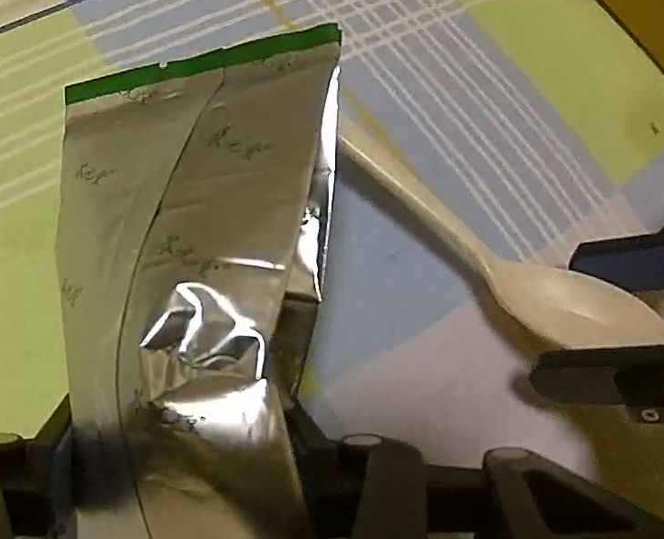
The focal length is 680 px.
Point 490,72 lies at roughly 250 millimeters from the camera.
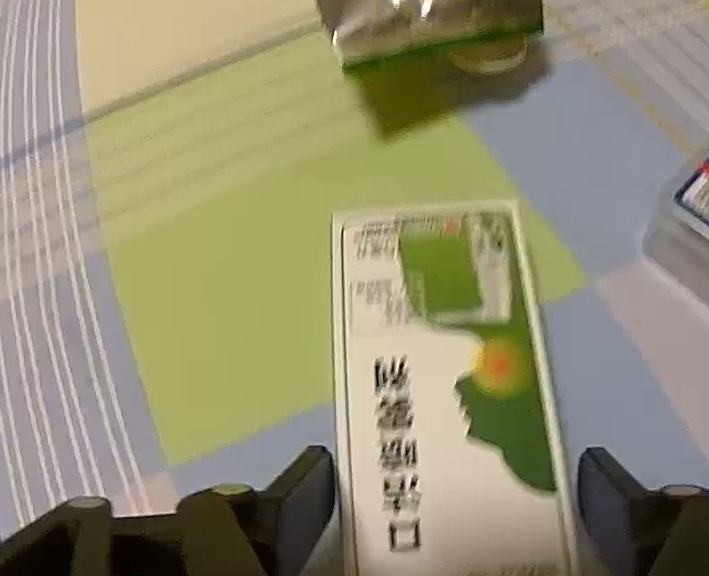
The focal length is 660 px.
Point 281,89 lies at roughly 261 millimeters from the camera.
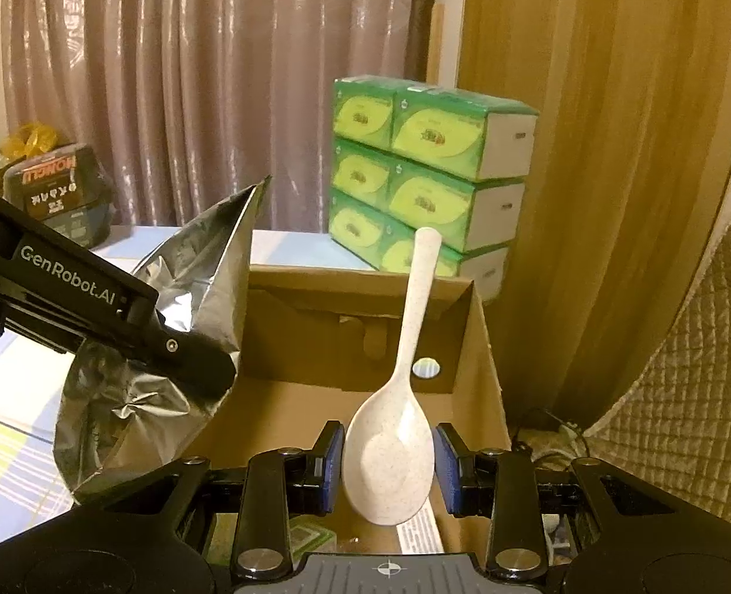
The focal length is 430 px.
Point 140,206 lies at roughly 1505 millimeters from the camera.
